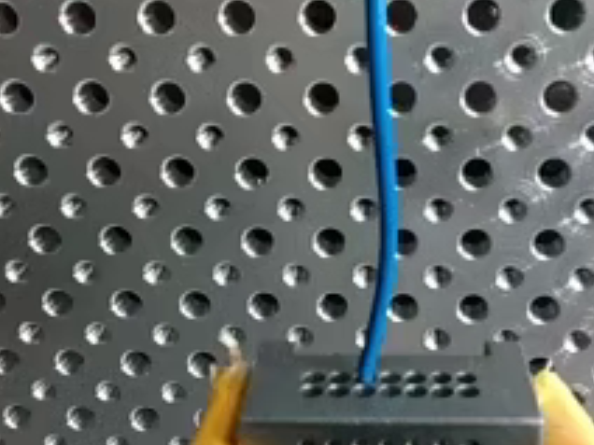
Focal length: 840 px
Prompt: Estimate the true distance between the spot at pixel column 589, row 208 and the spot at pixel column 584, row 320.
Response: approx 3.3 cm

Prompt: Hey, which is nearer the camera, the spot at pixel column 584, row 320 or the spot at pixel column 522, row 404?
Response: The closer one is the spot at pixel column 522, row 404.

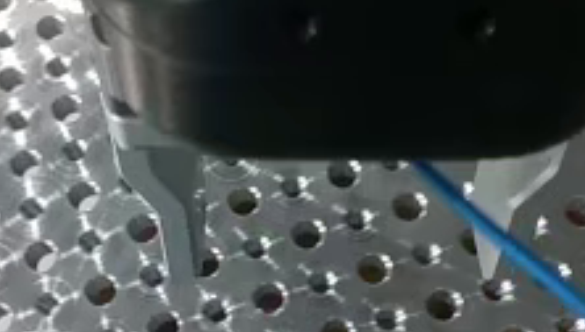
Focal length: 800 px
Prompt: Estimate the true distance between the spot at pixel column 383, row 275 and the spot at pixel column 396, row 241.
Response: approx 1.0 cm

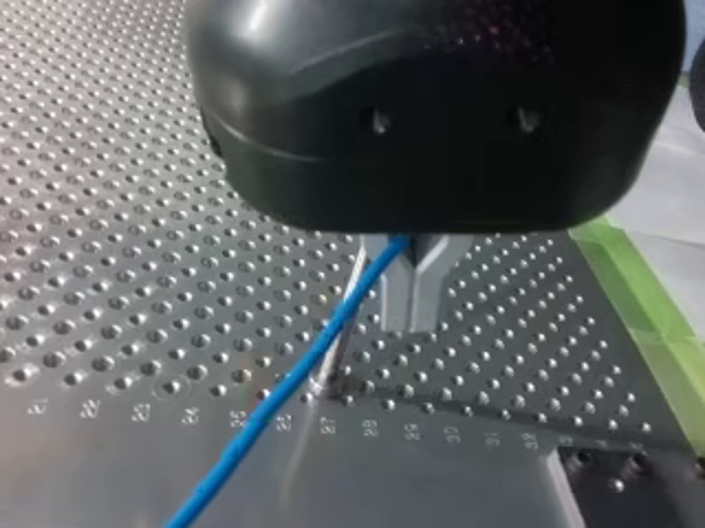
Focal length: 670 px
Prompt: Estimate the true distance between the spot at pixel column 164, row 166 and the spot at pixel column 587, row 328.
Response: approx 28.1 cm

